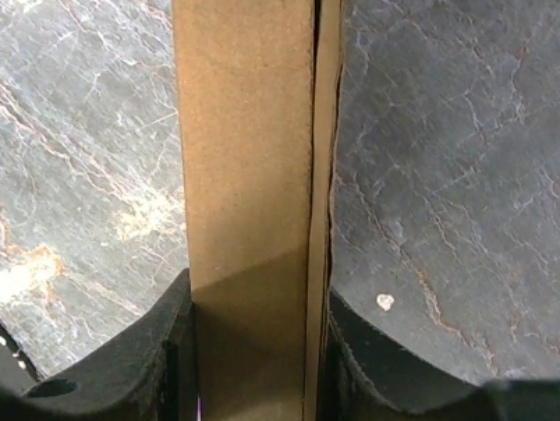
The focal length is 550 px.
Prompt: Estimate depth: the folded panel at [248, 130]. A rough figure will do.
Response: ~10 centimetres

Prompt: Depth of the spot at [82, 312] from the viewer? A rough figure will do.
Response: ~22 centimetres

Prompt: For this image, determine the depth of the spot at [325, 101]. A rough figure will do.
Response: ~9 centimetres

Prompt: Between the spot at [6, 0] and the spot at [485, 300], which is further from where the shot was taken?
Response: The spot at [485, 300]

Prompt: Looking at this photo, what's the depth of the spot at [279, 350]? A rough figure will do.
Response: ~11 centimetres

